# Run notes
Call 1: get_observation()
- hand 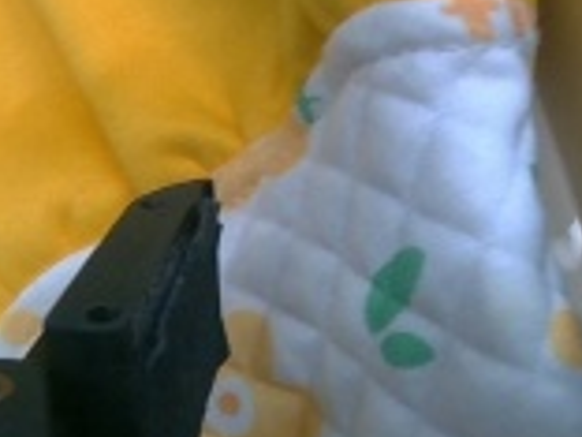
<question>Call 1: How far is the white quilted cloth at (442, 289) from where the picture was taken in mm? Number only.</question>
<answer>93</answer>
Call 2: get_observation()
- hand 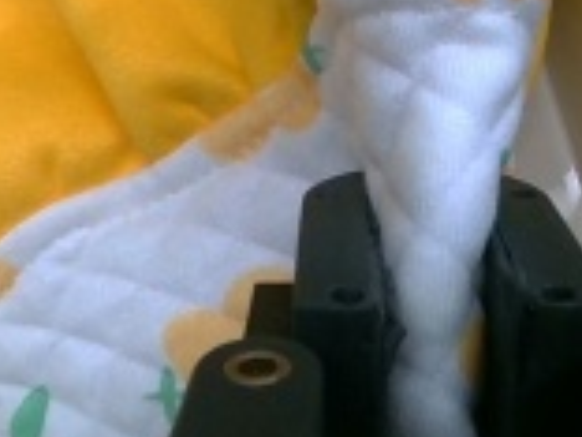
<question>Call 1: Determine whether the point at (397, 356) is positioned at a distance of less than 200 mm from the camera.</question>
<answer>yes</answer>
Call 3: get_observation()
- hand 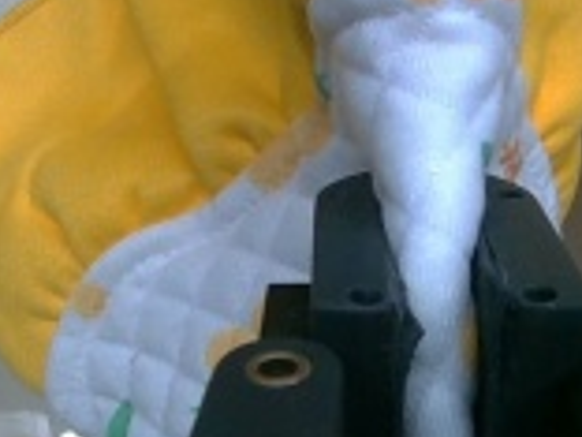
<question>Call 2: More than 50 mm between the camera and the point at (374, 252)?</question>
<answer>yes</answer>
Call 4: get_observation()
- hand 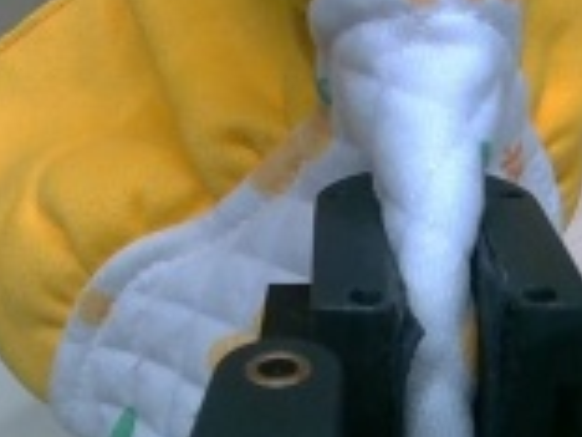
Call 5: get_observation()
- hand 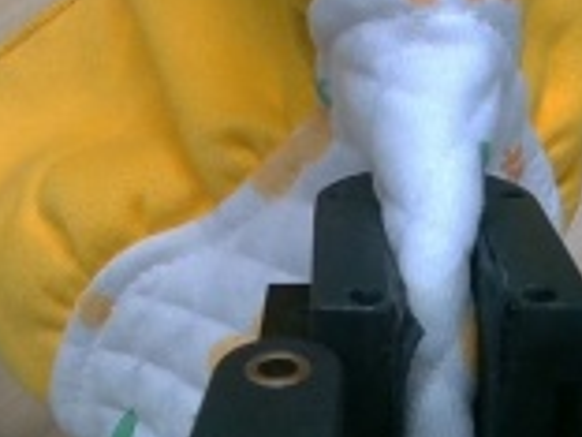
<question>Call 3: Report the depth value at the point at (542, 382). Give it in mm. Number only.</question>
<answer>77</answer>
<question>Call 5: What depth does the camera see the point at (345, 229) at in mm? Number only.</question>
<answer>93</answer>
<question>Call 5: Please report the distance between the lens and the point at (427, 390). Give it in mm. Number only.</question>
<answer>87</answer>
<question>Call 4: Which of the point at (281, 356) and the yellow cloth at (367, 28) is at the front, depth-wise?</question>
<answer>point at (281, 356)</answer>
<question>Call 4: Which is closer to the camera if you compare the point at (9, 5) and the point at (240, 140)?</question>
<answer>point at (240, 140)</answer>
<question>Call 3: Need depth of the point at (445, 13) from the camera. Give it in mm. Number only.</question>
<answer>91</answer>
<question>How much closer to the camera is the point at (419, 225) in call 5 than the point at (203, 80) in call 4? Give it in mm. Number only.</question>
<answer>66</answer>
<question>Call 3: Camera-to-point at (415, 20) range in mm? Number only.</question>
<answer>92</answer>
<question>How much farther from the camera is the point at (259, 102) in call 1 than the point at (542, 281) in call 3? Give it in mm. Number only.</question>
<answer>48</answer>
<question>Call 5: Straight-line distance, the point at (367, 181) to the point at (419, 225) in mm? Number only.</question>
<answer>18</answer>
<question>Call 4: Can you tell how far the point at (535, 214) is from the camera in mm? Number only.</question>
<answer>92</answer>
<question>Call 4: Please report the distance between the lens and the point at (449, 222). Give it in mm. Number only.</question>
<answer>90</answer>
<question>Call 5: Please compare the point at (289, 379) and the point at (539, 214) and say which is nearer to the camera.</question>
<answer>point at (289, 379)</answer>
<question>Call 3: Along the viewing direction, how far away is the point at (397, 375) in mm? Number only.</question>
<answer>81</answer>
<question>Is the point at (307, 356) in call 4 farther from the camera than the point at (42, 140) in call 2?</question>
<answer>no</answer>
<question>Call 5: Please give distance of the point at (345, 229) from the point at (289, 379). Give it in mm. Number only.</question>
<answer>26</answer>
